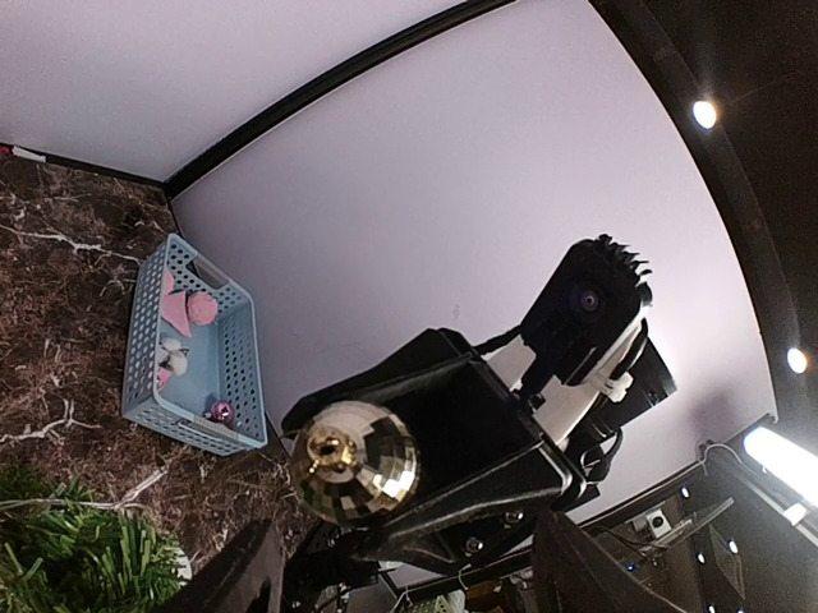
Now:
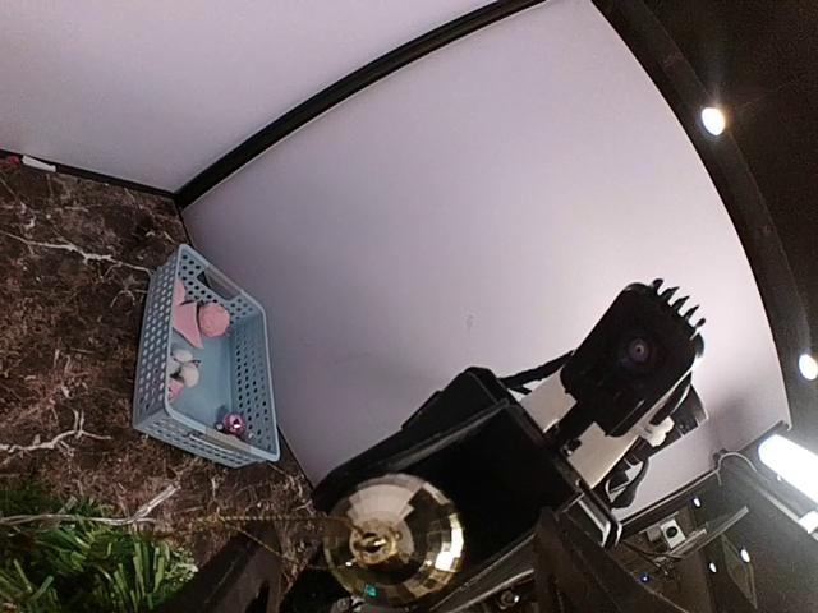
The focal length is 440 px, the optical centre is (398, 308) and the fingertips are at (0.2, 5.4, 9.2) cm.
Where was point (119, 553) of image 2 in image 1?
[107, 537]
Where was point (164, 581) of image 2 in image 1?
[150, 564]
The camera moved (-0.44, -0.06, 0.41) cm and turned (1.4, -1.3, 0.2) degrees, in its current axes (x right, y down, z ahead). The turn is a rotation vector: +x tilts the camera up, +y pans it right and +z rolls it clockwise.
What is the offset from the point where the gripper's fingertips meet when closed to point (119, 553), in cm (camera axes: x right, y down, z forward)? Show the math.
Same point in image 1: (107, 537)
Lens distortion: too large to triangulate
Depth by eye: about 14.0 cm
Right of the camera: about -11.9 cm
Down from the camera: about 10.4 cm
Offset = (right, down, depth) - fingertips = (-11.9, 10.4, 14.0) - (0.2, 5.4, 9.2) = (-12.1, 5.0, 4.8) cm
Is that point where the fingertips would close? no
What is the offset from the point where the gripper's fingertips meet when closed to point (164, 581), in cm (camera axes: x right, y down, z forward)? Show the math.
Same point in image 1: (150, 564)
Lens distortion: too large to triangulate
Depth by eye: about 14.5 cm
Right of the camera: about -10.1 cm
Down from the camera: about 11.8 cm
Offset = (right, down, depth) - fingertips = (-10.1, 11.8, 14.5) - (0.2, 5.4, 9.2) = (-10.3, 6.4, 5.3) cm
Is that point where the fingertips would close? no
